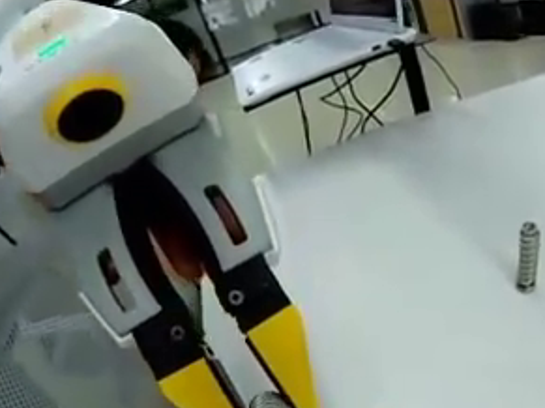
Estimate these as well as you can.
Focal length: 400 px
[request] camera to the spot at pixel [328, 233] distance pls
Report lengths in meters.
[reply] 0.423 m.
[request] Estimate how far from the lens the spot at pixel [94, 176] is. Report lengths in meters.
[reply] 0.144 m.
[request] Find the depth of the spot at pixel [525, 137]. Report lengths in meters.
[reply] 0.455 m.
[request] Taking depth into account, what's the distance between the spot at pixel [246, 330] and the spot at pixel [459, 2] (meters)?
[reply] 5.051 m.
